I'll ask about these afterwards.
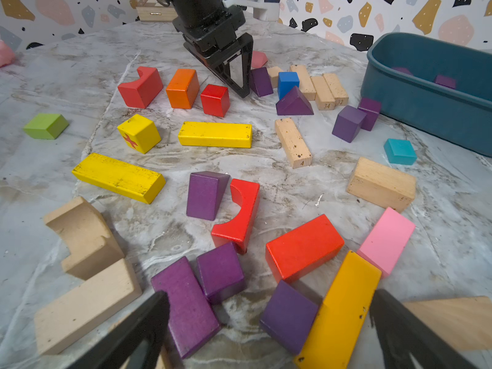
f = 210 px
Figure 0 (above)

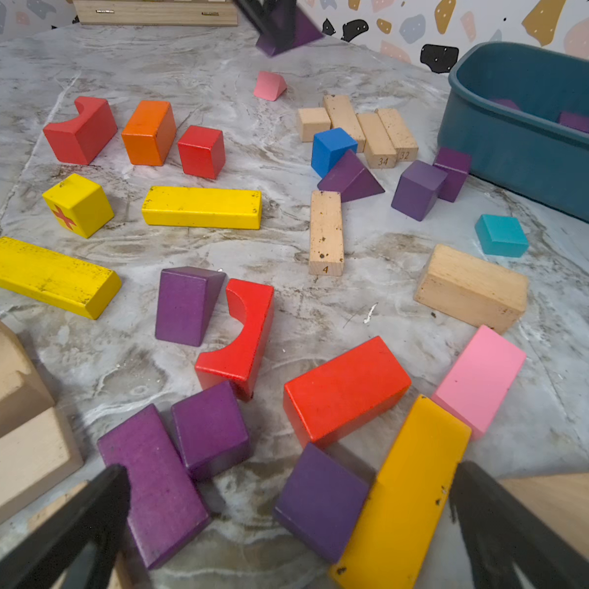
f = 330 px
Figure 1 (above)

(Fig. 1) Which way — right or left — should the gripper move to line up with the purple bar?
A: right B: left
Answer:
B
